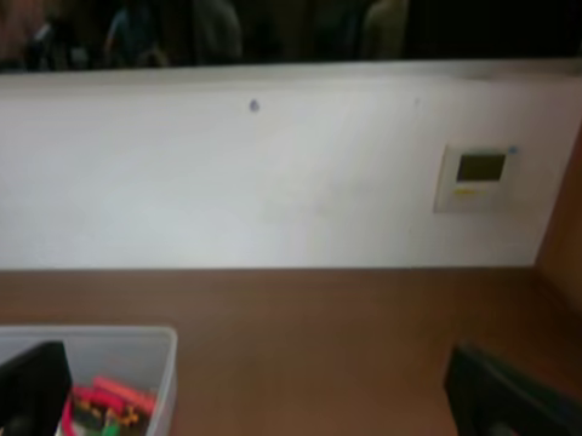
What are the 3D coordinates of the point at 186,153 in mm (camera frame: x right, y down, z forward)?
(-195, -120, 712)

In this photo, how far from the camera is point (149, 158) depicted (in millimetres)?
711

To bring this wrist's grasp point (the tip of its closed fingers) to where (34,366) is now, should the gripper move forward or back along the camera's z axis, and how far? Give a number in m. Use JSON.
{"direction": "back", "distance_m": 0.018}

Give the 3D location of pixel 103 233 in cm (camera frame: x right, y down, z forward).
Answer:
(-38.4, 3.1, 77.1)

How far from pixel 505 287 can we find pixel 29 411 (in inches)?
33.98

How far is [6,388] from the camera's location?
0.221 feet

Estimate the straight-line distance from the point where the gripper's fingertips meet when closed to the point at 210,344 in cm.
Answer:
57.0

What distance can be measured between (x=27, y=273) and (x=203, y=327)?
1.401ft

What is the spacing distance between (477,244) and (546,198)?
147 mm

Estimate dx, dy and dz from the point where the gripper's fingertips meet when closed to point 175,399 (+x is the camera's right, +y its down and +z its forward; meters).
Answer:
(-0.148, 0.213, 0.427)

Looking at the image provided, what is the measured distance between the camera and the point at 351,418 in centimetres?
52.1

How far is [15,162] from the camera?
0.69m

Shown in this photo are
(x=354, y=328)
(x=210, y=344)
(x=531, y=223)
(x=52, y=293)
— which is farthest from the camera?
(x=531, y=223)

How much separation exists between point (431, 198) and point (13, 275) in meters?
0.86

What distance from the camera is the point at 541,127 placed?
728mm

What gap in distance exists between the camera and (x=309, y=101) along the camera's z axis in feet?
2.25

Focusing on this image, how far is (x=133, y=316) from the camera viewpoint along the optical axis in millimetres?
676

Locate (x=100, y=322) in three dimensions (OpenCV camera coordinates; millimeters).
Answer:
(-335, 184, 659)

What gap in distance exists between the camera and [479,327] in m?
0.69

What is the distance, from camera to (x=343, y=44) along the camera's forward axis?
26.76 inches

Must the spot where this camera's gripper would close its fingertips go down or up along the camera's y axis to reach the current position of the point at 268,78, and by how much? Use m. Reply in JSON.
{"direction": "up", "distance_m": 0.274}

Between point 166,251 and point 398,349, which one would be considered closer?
point 398,349

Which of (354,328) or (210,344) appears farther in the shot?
(354,328)

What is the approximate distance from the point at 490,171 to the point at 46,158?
0.82 meters

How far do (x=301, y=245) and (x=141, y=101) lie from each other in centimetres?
41.3

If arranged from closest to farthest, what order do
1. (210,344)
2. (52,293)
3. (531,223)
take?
1. (210,344)
2. (52,293)
3. (531,223)

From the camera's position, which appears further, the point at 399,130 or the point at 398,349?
the point at 399,130
